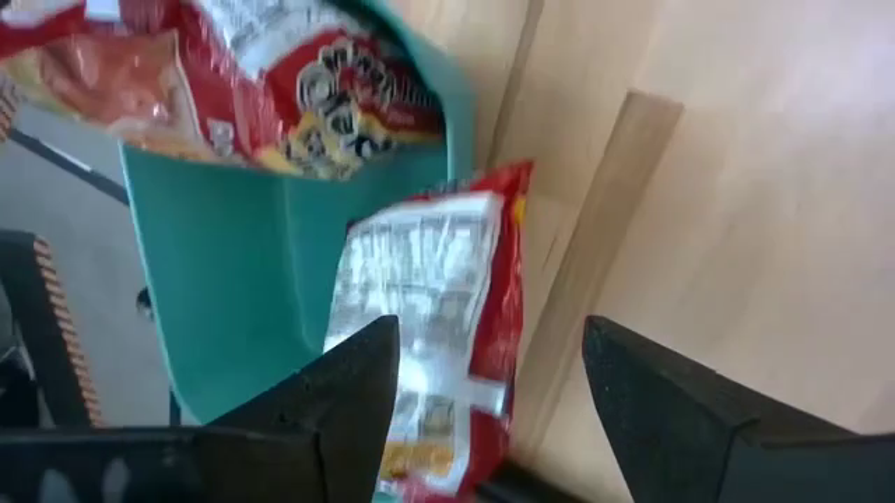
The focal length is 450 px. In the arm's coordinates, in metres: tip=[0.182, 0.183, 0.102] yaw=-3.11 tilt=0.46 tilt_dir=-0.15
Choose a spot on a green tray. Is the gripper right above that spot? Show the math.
Green tray: pixel (223, 280)
Going straight down, the gripper lands at: (520, 304)
Offset right in the image ≈ -0.171 m
Offset up in the image ≈ -0.027 m (measured parallel to the ground, though from here the point appears above the landing spot)
Image right, in the arm's axes = (cos(yaw), sin(yaw)) = (cos(-3.11), sin(-3.11)) = (-1.000, -0.032)
Image up, in the arm's axes = (-sin(yaw), cos(yaw)) = (0.032, -1.000)
Move = offset right × image right + offset up × image up = -0.171 × (-1.000, -0.032) + (-0.027) × (0.032, -1.000) = (0.170, 0.032) m
Target = tip + move = (0.182, 0.183) + (0.170, 0.032) = (0.352, 0.215) m
Length of the move = √(0.170² + 0.032²) = 0.173 m
Lined up (within 0.02 m)? 0.173 ≥ 0.02, so no
